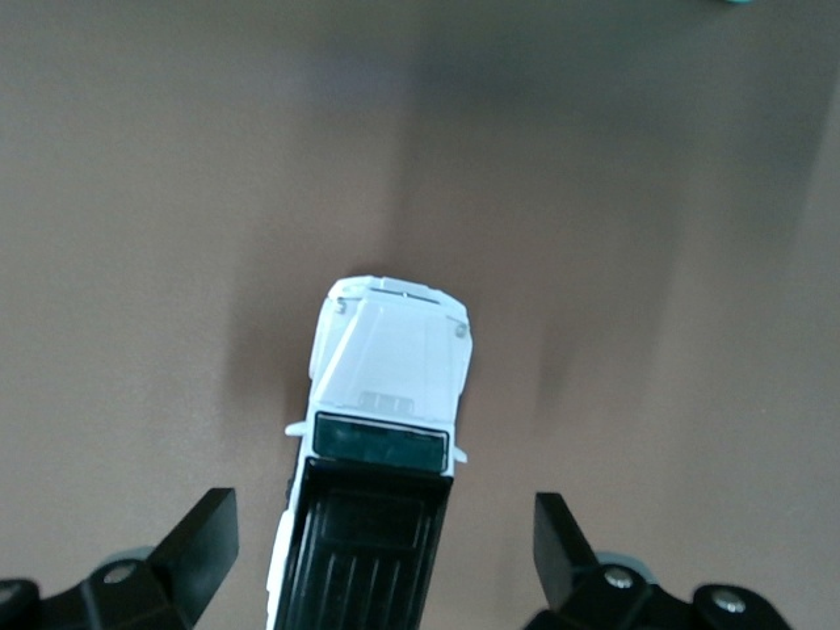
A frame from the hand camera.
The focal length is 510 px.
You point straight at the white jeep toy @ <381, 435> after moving 0.2 centimetres left and 2.7 centimetres up.
